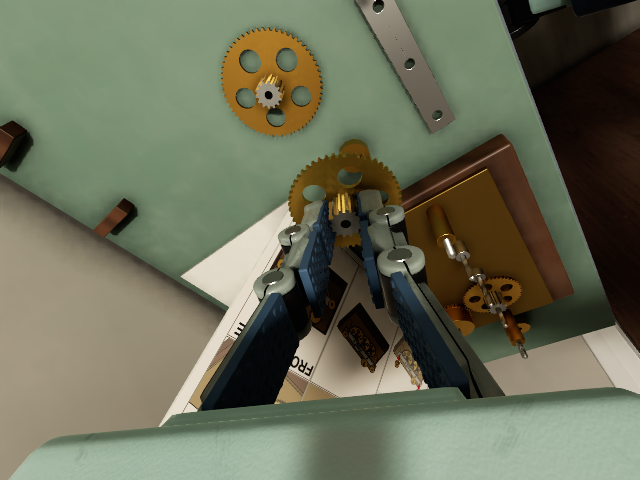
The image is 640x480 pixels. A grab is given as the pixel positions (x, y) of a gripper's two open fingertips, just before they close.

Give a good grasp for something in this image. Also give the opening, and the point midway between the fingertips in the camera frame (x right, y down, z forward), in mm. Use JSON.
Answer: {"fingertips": [[99, 204], [132, 225]], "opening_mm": 35, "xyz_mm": [-210, -25, 331]}

